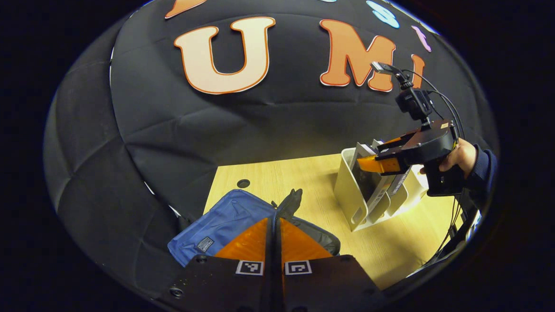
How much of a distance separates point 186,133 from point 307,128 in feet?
1.637

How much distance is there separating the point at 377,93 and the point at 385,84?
0.073 meters

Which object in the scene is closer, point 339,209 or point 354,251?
point 354,251

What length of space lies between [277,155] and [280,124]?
0.630 feet

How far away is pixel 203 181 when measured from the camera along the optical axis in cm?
73.2

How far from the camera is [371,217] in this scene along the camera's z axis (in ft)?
1.338

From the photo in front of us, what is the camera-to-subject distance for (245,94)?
46.8 cm

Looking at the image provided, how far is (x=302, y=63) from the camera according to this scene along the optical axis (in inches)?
15.78

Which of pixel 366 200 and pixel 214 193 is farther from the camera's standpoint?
pixel 214 193

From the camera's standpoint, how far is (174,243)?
26.3 centimetres

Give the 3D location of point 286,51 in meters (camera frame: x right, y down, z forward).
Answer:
(0.035, -0.371, 0.370)

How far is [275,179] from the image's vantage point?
0.643m

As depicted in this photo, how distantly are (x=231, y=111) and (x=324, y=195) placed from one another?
50.0 cm

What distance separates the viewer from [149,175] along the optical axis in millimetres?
526

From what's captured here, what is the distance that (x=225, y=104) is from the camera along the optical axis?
1.601ft

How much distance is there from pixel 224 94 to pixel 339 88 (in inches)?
16.21

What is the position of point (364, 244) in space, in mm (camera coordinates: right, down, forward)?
(277, 310, 337)

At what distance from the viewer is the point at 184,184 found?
67.6cm

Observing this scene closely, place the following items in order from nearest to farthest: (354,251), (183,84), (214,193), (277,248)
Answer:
(277,248)
(354,251)
(183,84)
(214,193)

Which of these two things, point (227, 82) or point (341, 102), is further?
point (341, 102)

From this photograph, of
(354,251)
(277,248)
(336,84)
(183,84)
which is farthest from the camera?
(336,84)

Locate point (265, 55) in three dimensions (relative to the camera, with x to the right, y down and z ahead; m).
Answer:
(-0.033, -0.354, 0.370)

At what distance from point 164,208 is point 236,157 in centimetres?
51.5
